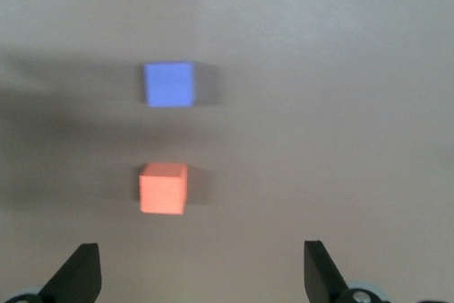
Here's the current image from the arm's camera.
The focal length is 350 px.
<question>In the image, to move the orange block at pixel (162, 180) to the blue block at pixel (170, 80), is the direction down or up?
A. down
B. up</question>
<answer>B. up</answer>
<question>Is the blue block at pixel (170, 80) currently to the left of your hand?
A. Yes
B. No</question>
<answer>A. Yes</answer>
<question>In the frame, is the orange block at pixel (162, 180) right or left of the jaws?
A. left
B. right</question>
<answer>A. left</answer>
